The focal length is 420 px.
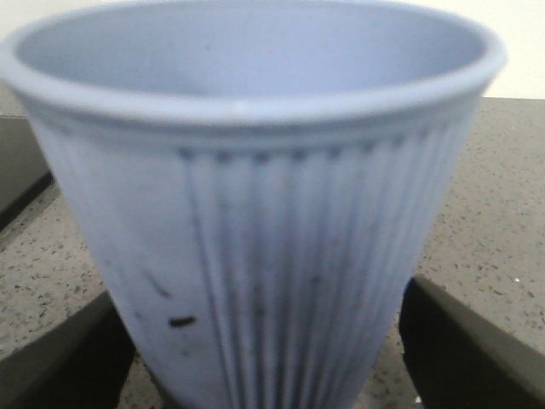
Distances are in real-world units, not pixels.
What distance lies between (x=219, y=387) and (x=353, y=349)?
0.089 ft

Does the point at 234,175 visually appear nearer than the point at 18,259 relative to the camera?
Yes

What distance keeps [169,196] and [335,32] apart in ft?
0.219

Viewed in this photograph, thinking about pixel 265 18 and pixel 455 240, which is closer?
pixel 265 18

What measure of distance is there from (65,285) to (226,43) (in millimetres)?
125

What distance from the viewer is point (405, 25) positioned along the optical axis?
0.303 ft

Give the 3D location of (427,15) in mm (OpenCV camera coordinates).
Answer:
(32, -38, 90)

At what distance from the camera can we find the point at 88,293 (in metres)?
0.167

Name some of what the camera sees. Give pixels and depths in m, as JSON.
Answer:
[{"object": "cup", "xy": [256, 196], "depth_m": 0.055}]

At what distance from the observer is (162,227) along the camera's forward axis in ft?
0.187

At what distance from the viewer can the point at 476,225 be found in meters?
0.209

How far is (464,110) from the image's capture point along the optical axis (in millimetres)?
72

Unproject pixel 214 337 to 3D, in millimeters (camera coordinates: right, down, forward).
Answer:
(-10, 24, 70)

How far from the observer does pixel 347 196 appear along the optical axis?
5.9 centimetres

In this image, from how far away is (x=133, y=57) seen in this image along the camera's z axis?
8.7cm

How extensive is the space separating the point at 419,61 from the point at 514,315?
4.65 inches

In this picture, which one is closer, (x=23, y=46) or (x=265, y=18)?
(x=23, y=46)

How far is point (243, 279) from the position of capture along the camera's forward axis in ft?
0.203
